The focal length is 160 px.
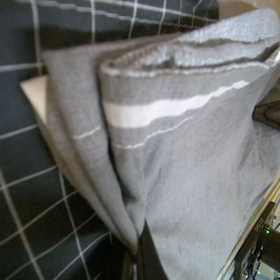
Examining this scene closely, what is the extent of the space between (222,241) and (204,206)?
0.076 meters

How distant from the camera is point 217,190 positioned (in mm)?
138

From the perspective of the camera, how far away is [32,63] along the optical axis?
0.047 meters

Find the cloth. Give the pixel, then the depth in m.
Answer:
[184,157], 0.101 m

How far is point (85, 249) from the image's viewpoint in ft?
0.251

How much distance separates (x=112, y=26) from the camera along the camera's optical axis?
60mm

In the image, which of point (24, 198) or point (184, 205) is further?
point (184, 205)

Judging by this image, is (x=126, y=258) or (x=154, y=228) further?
(x=154, y=228)

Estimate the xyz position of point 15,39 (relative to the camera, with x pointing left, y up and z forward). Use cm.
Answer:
(3.7, 2.8, 4.3)

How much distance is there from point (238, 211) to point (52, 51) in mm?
219

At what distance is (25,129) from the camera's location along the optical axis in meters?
0.050

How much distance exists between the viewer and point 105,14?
0.058 meters

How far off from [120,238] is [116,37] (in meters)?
0.083

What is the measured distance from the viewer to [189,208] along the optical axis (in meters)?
0.116

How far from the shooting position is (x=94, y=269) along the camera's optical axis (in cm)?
8.2

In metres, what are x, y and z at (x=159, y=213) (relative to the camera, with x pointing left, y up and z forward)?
(-0.012, -0.043, 0.101)

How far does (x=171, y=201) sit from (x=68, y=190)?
66 mm

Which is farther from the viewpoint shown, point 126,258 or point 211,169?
point 211,169
